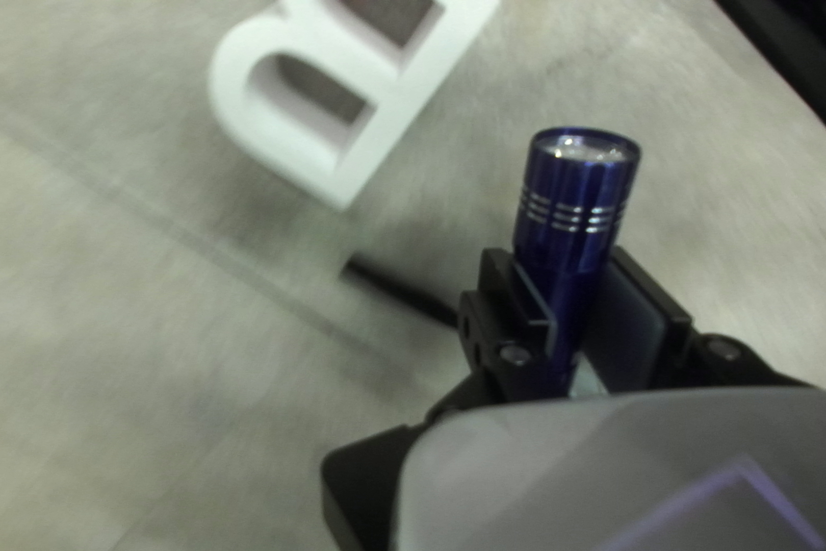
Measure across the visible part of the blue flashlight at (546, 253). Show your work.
Real size ≈ 2.3 cm
Opposite edges: (513, 244), (603, 270)
Size in pixels = √((603 - 513)² + (270 - 244)²) = 94 px
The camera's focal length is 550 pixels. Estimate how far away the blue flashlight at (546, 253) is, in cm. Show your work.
Distance = focal length × real size / size in pixels = 550 × 2.3 / 94 = 13.5 cm
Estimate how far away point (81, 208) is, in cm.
20.1
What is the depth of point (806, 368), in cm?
21.0
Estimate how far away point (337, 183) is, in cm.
14.2
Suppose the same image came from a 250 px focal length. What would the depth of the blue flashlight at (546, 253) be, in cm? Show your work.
Distance = focal length × real size / size in pixels = 250 × 2.3 / 94 = 6.1 cm
